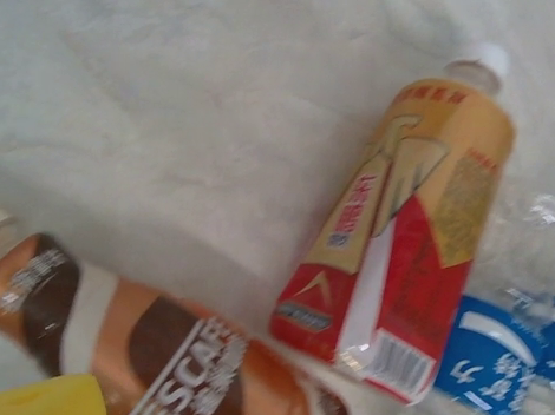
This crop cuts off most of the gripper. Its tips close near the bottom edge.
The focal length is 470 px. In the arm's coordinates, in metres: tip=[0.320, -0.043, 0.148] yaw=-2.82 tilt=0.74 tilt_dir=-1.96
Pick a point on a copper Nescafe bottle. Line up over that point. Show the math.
Copper Nescafe bottle: at (162, 387)
Where the gripper would land: (220, 343)
Offset right in the picture ≈ -0.020 m
Offset up in the picture ≈ -0.011 m
Picture right, in the arm's axes = (cos(yaw), sin(yaw)) = (cos(-2.82), sin(-2.82)) = (-0.949, -0.316)
Picture up, in the arm's axes = (-sin(yaw), cos(yaw)) = (0.316, -0.949)
Move = offset right × picture right + offset up × picture up = -0.020 × (-0.949, -0.316) + (-0.011) × (0.316, -0.949) = (0.016, 0.017) m
New position = tip + move = (0.320, -0.043) + (0.016, 0.017) = (0.336, -0.026) m
Distance to move = √(0.016² + 0.017²) = 0.023 m
Lined up to begin with (within 0.02 m)? 0.023 ≥ 0.02, so no
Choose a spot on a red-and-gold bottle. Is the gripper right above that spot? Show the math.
Red-and-gold bottle: at (403, 250)
Where the gripper would land: (220, 343)
Offset right in the picture ≈ 0.068 m
Offset up in the picture ≈ 0.032 m
Picture right, in the arm's axes = (cos(yaw), sin(yaw)) = (cos(-2.82), sin(-2.82)) = (-0.949, -0.316)
Picture up, in the arm's axes = (-sin(yaw), cos(yaw)) = (0.316, -0.949)
Move = offset right × picture right + offset up × picture up = 0.068 × (-0.949, -0.316) + 0.032 × (0.316, -0.949) = (-0.054, -0.052) m
New position = tip + move = (0.320, -0.043) + (-0.054, -0.052) = (0.266, -0.095) m
Distance to move = √((-0.054)² + (-0.052)²) = 0.075 m
Lined up (within 0.02 m)? 0.075 ≥ 0.02, so no
